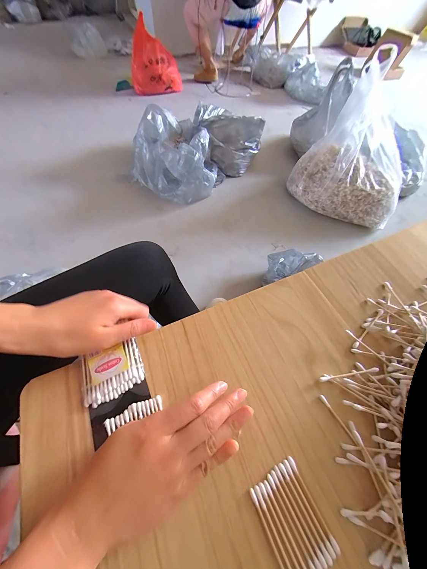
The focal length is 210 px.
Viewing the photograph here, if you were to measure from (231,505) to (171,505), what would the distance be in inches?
2.21

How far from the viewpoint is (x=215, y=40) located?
1.764 m

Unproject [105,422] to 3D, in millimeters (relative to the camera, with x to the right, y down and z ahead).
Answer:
(-110, 141, 215)

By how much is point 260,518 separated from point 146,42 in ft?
8.201

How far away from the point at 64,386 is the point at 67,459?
68mm

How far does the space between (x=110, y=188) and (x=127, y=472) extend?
4.610 feet

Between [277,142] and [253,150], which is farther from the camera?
[277,142]

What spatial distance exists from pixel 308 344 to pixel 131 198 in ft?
3.931

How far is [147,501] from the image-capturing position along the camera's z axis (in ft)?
0.539

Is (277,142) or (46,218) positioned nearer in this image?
(46,218)

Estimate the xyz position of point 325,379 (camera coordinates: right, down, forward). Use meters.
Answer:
(0.127, 0.108, 0.240)

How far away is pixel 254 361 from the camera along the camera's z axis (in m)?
0.254

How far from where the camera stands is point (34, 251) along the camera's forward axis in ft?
3.438

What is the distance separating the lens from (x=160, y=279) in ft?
1.313

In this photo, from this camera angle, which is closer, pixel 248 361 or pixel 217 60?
pixel 248 361

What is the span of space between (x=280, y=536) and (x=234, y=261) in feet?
2.738

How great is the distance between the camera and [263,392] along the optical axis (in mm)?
238

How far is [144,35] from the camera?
156.2cm

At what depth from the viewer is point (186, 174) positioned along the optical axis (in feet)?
3.467

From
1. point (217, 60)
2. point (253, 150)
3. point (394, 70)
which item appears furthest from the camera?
point (217, 60)

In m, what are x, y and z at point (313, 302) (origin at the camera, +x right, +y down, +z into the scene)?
(0.139, 0.025, 0.294)

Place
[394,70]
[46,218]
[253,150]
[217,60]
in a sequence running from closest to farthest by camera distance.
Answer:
[46,218], [253,150], [394,70], [217,60]

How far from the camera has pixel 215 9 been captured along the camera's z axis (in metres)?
1.432
